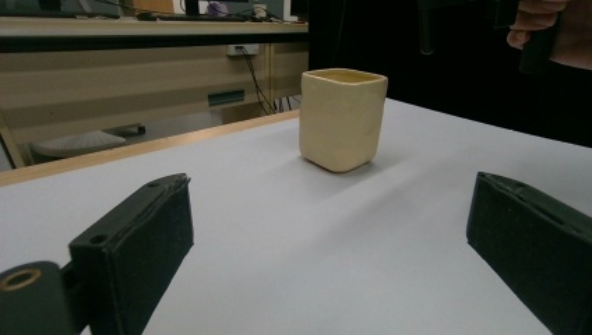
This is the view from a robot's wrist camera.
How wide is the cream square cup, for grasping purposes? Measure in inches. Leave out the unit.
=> 3.9
